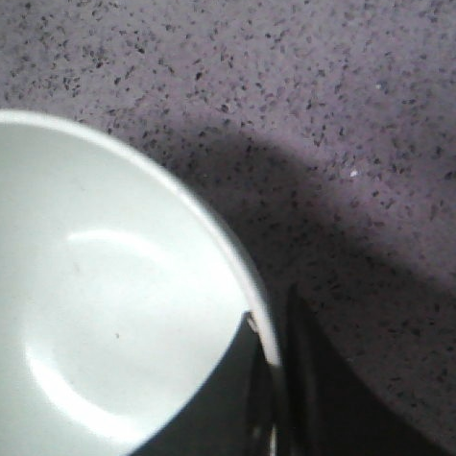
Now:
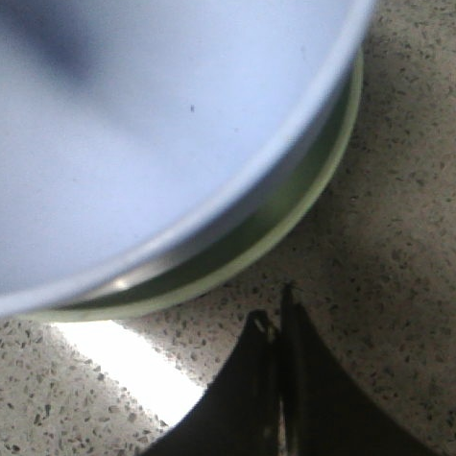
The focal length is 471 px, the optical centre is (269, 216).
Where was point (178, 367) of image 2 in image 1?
out of view
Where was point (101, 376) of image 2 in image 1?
out of view
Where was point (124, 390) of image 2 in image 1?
out of view
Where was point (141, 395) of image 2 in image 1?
out of view
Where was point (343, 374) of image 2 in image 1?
on the gripper
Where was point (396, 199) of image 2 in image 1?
[392, 358]
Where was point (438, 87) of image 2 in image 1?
[419, 210]
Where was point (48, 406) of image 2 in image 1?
out of view
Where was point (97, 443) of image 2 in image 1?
out of view
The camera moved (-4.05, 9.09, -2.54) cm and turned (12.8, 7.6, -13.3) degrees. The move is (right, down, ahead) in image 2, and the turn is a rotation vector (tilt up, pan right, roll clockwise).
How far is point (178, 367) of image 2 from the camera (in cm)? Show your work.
In image 1: out of view, so can't triangulate
Estimated depth ≈ 15.3 cm
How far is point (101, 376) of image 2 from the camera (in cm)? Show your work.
In image 1: out of view, so can't triangulate
Estimated depth ≈ 15.3 cm
